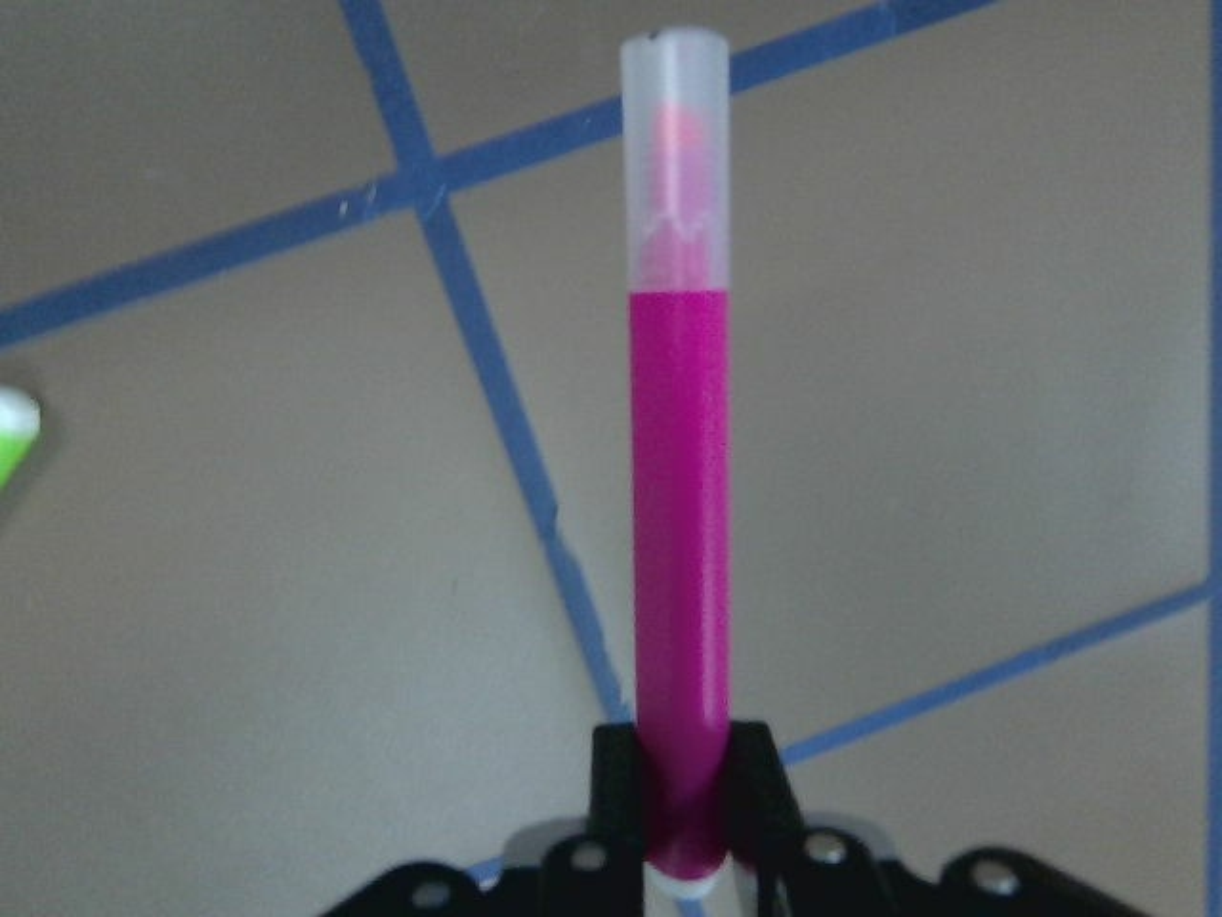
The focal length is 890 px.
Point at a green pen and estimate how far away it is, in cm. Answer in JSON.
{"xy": [20, 409], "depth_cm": 23.9}
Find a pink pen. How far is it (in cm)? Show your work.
Location: (676, 67)
Edges: (632, 463), (726, 461)
Span in pixels = √((726 - 632)² + (463 - 461)²) = 94 px
Real span ≈ 1.4 cm
Depth = focal length × real span / span in pixels = 890 × 1.4 / 94 = 13.3 cm
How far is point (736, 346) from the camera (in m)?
0.275
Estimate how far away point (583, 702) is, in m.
0.316
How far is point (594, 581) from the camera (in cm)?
29.8
